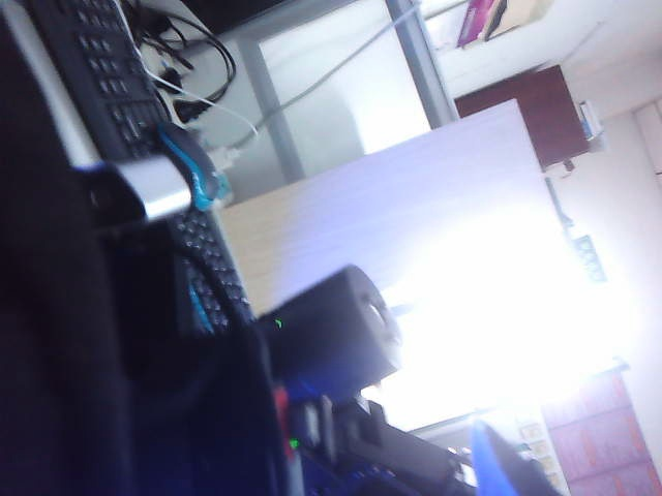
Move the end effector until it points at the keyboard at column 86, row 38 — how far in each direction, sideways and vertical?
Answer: 21.7 centimeters left, then 4.1 centimeters up
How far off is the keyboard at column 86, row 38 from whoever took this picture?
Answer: 41.3 centimeters
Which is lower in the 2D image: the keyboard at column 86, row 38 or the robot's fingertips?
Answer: the robot's fingertips
